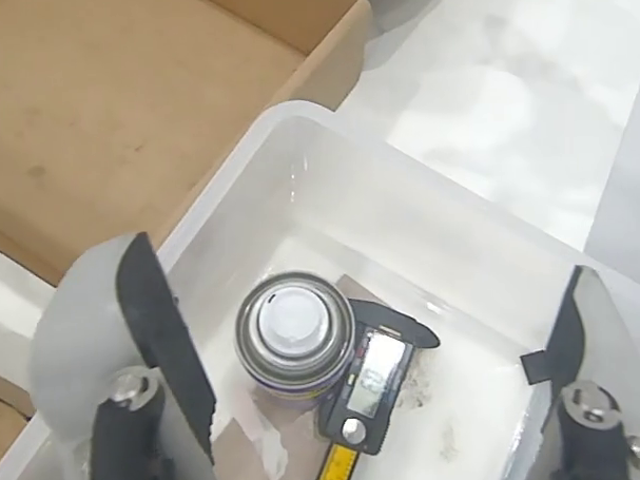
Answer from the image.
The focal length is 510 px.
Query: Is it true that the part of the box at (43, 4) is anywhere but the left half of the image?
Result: no
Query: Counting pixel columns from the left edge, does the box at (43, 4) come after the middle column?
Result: no
